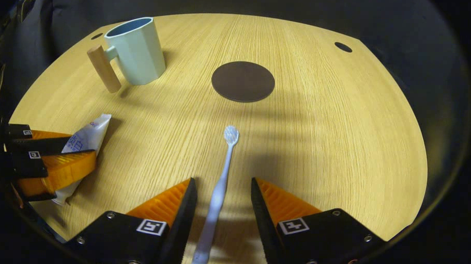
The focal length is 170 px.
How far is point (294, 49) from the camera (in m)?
0.301
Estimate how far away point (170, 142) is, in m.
0.175
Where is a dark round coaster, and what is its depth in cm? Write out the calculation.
Pixel: (243, 81)
Edge pixels: (211, 81), (274, 81)
Size in pixels = 274 − 211 = 63 px
True size ≈ 9.3 cm
Distance = focal length × true size ÷ size in pixels = 170 × 9.3 ÷ 63 = 25.1 cm
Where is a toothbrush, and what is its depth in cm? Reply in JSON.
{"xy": [219, 193], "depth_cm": 13.2}
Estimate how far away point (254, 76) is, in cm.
24.3
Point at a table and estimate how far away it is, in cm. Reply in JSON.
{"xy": [328, 136], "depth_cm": 16.9}
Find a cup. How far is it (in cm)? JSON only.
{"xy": [136, 51], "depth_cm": 18.9}
